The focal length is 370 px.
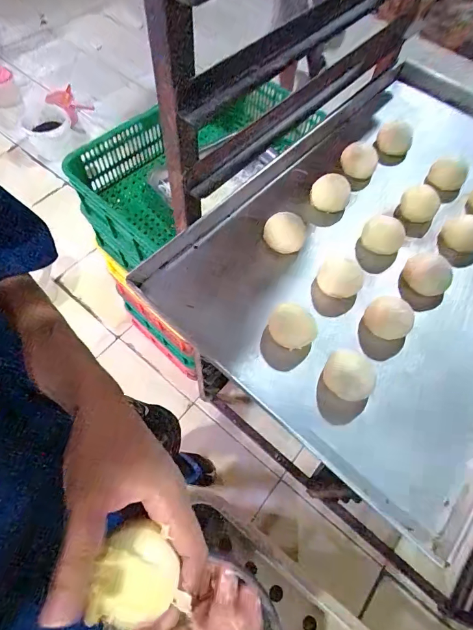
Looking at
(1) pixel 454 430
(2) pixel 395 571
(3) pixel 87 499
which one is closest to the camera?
(3) pixel 87 499

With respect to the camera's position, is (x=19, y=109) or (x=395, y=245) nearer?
(x=395, y=245)

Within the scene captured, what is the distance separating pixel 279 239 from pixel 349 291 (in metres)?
0.123

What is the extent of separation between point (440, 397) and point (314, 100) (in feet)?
1.450

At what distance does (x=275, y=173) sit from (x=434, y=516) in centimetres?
50.1

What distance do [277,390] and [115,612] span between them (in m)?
0.269

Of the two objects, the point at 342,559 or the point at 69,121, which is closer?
the point at 342,559

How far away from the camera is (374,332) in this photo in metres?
0.468

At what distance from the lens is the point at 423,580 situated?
106.2 centimetres

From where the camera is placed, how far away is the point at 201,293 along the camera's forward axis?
1.633ft

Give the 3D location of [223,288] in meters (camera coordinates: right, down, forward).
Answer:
(-0.017, -0.037, 0.506)

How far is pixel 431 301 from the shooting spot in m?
0.501

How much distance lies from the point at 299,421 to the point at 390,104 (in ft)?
2.099

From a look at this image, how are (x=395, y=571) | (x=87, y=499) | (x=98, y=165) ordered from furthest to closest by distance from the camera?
1. (x=395, y=571)
2. (x=98, y=165)
3. (x=87, y=499)

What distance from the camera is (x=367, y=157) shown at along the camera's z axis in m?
0.584

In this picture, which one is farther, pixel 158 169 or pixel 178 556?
pixel 158 169

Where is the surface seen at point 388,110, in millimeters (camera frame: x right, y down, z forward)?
(281, -379, 680)

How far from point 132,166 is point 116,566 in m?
0.988

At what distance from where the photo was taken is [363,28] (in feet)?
1.764

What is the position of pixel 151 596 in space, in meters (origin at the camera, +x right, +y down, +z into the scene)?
(-0.048, 0.157, 0.204)

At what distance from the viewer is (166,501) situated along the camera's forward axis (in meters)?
0.226

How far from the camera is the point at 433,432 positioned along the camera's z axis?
0.428 m

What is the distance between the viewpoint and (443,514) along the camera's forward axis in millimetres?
381
